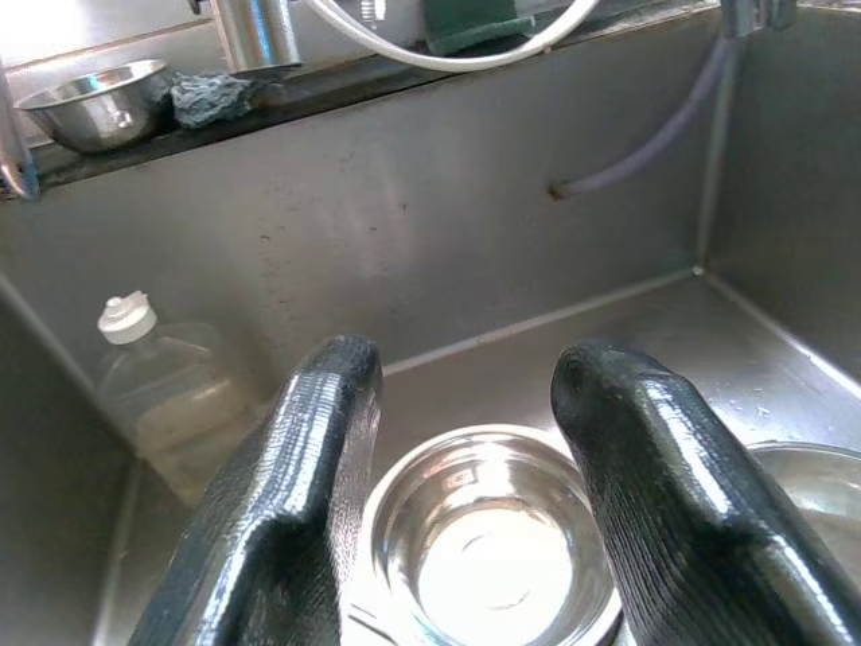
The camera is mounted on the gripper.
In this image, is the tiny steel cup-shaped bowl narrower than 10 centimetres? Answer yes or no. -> yes
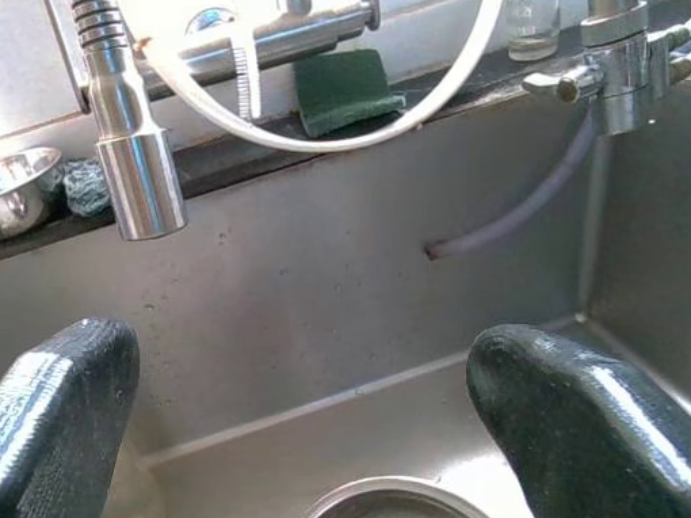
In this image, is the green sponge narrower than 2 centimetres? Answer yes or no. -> no
